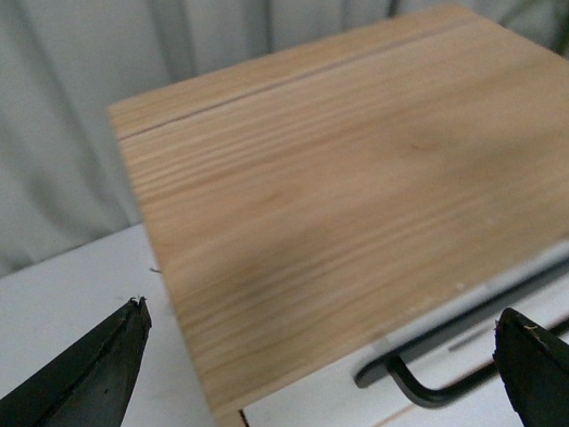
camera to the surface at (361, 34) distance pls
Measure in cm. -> 39.3
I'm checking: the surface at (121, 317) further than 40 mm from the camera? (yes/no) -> yes
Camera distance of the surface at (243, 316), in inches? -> 8.2
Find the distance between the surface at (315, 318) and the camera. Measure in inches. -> 8.1
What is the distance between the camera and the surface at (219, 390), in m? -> 0.185
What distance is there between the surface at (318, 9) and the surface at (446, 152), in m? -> 0.204
